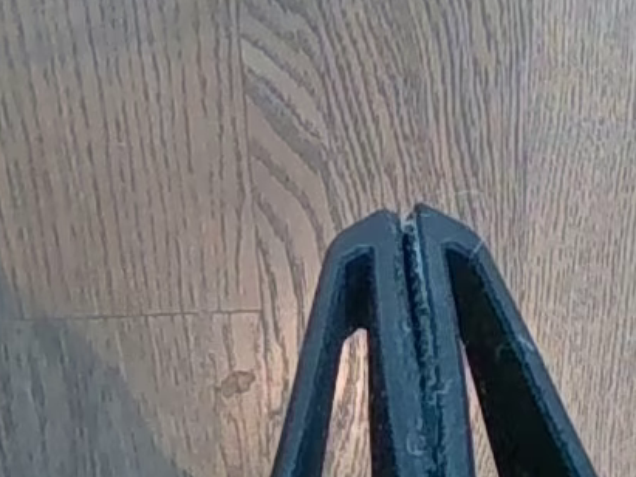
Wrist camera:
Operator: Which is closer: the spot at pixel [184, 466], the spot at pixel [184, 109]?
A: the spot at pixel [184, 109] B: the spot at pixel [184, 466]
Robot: A
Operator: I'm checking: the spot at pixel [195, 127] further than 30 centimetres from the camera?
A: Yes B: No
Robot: A
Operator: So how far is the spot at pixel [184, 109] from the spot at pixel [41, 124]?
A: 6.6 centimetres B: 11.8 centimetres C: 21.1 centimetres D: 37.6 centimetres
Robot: A
